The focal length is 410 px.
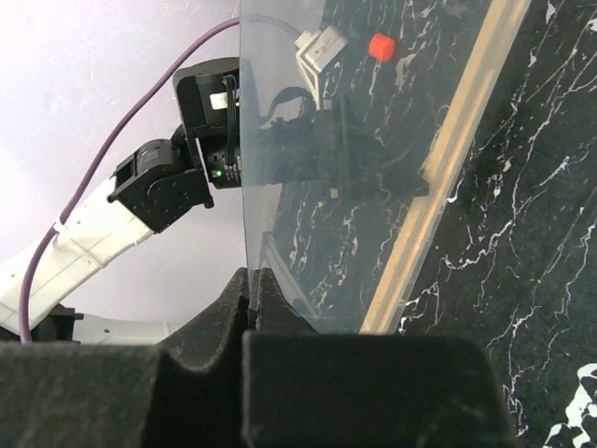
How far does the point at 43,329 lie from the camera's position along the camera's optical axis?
1.363ft

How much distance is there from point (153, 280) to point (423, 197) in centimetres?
59.7

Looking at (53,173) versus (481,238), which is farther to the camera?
(53,173)

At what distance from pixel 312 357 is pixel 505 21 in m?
0.396

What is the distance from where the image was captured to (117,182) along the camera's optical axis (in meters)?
0.378

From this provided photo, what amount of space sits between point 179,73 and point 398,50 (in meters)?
0.204

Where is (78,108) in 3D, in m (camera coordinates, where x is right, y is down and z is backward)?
(-0.348, -0.182, -0.618)

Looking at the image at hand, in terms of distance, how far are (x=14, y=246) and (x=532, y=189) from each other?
0.773 meters

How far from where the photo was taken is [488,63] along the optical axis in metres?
0.354

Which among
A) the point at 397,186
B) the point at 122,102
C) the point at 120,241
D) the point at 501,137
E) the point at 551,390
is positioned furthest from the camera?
the point at 122,102

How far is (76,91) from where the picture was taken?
606mm

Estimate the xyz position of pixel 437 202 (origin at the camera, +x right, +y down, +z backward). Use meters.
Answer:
(0.134, -0.021, -0.403)

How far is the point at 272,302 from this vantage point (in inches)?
4.04

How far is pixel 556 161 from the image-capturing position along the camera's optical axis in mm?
305

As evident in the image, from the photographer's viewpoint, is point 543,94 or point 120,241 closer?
point 543,94

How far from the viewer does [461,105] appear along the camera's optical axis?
371mm

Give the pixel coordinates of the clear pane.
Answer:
[316, 224]

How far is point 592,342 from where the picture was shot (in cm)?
27.6
